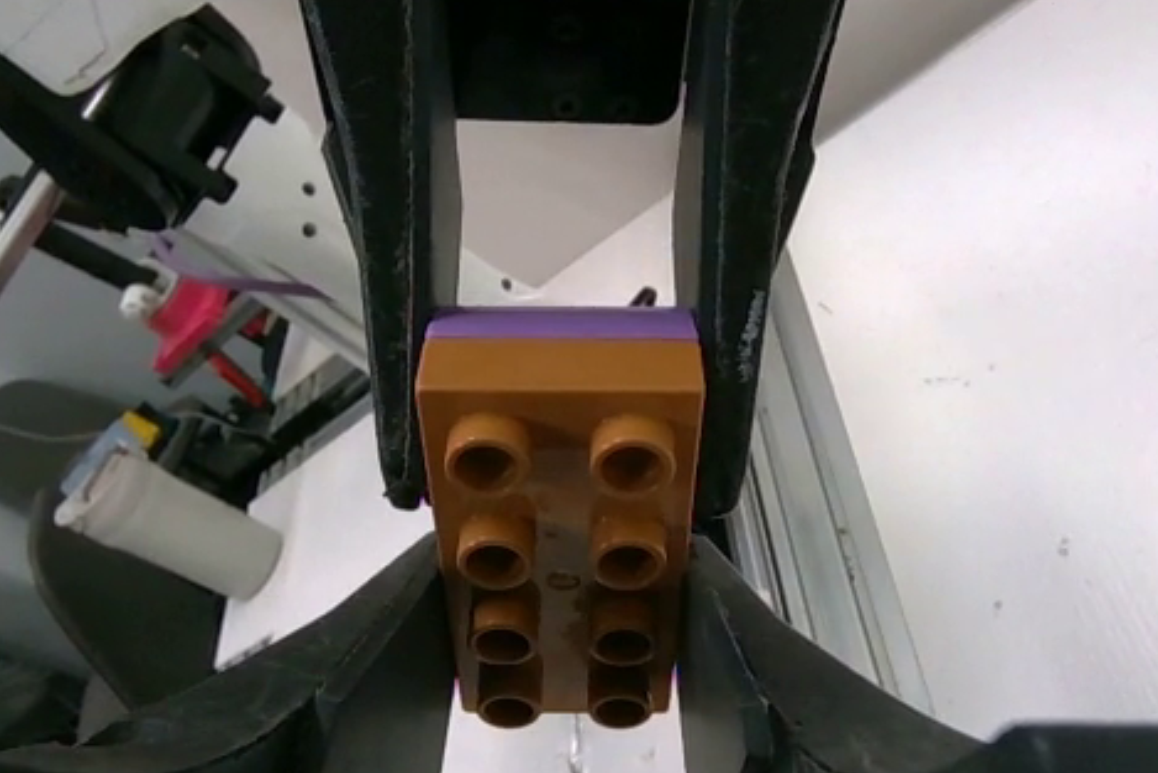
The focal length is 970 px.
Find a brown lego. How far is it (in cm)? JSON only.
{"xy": [559, 423], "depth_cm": 10.8}
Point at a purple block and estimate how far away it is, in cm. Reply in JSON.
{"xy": [623, 324], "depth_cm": 11.5}
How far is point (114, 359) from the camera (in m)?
2.522
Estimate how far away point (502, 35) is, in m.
0.157
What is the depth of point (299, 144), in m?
0.453
